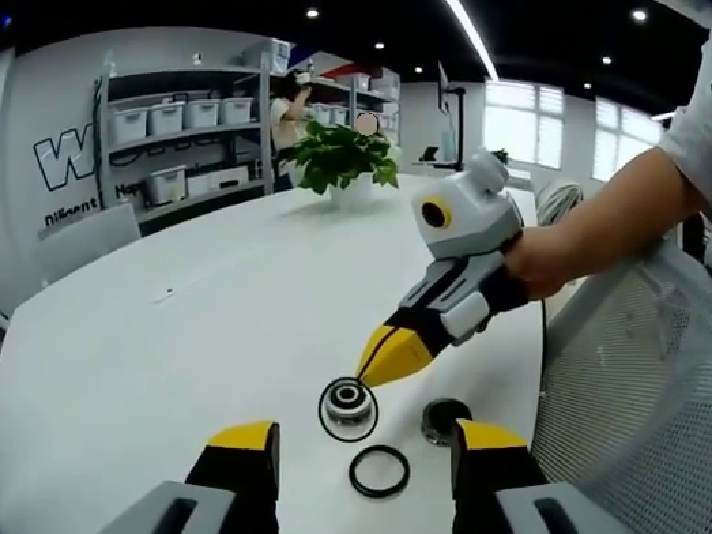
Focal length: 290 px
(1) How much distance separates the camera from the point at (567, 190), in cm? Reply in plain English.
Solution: The point at (567, 190) sits 89.3cm from the camera.
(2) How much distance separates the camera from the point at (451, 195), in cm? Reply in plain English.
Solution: The point at (451, 195) sits 20.1cm from the camera.
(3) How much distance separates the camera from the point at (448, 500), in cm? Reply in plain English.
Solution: The point at (448, 500) sits 14.8cm from the camera.
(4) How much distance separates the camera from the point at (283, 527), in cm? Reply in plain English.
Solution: The point at (283, 527) sits 13.3cm from the camera.
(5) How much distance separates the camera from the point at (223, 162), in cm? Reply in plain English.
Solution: The point at (223, 162) sits 261.8cm from the camera.
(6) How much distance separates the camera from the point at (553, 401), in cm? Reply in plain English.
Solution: The point at (553, 401) sits 22.8cm from the camera.
